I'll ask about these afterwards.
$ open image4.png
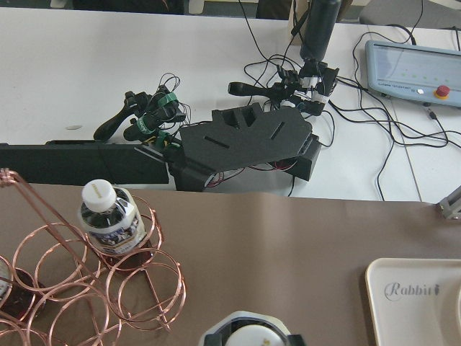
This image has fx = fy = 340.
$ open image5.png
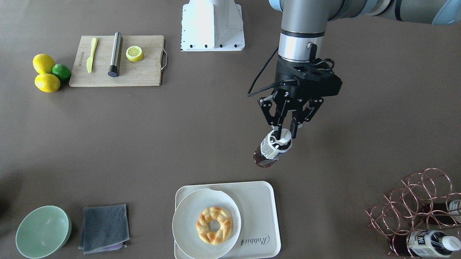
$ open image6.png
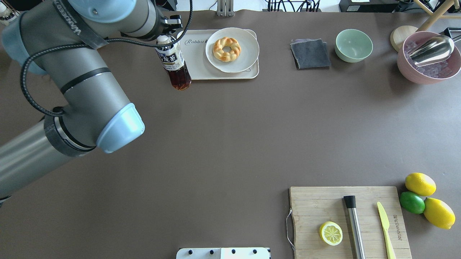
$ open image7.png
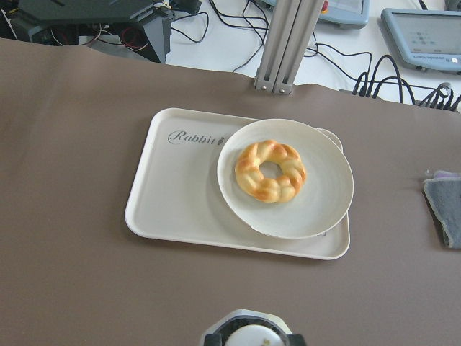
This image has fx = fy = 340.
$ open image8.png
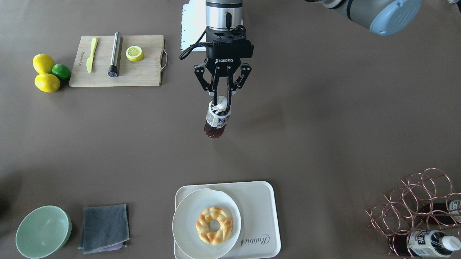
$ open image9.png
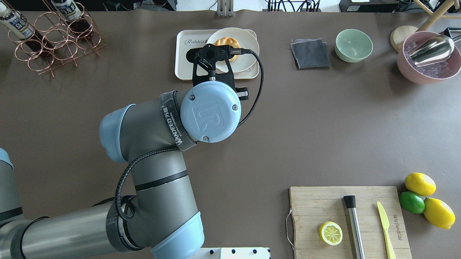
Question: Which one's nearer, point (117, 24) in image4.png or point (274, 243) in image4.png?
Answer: Comparing point (117, 24) in image4.png and point (274, 243) in image4.png, the smaller distance from the camera belongs to point (274, 243) in image4.png.

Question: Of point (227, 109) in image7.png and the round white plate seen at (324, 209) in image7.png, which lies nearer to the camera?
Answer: Of the round white plate seen at (324, 209) in image7.png and point (227, 109) in image7.png, the one nearer the lens is the round white plate seen at (324, 209) in image7.png.

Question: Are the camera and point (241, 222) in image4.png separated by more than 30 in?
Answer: No

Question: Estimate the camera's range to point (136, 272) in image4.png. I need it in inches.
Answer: The camera is separated from point (136, 272) in image4.png by 17.5 in.

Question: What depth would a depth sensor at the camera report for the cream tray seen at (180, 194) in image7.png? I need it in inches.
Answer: From the lens, the cream tray seen at (180, 194) in image7.png is about 17.8 in away.

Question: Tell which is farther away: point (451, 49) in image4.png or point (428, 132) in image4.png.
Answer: Depth comparison of point (451, 49) in image4.png and point (428, 132) in image4.png: the farther is point (451, 49) in image4.png.

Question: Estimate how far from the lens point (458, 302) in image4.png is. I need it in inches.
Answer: The range from the camera to point (458, 302) in image4.png is 17.7 in.

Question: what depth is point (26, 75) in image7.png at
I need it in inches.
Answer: Point (26, 75) in image7.png is at a depth of 21.5 in.

